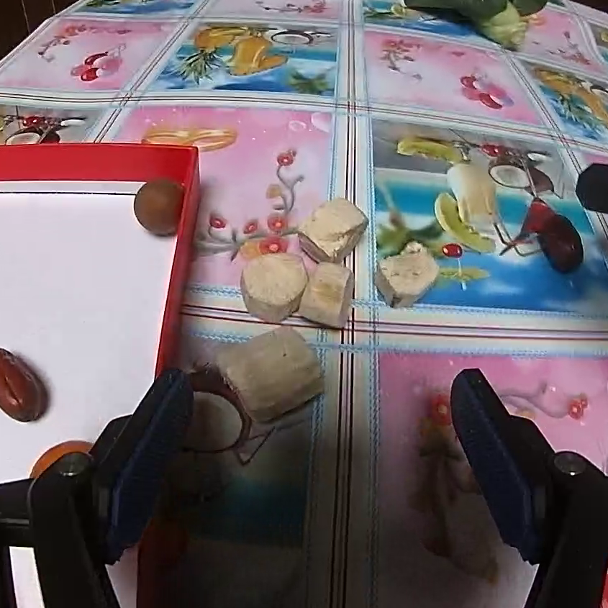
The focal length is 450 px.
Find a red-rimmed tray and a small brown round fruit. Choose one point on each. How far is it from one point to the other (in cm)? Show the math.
Red-rimmed tray: at (48, 255), depth ≈ 16.4 cm
Small brown round fruit: at (160, 196), depth ≈ 16.8 cm
Offset in the image plane ≈ 5.7 cm
Depth offset = 16.8 − 16.4 = 0.4 cm
Distance = √(offset in the image plane² + depth offset²) = √(5.7² + 0.4²) = 5.7 cm
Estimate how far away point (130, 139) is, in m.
0.229
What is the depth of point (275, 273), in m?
0.161
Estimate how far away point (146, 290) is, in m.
0.161
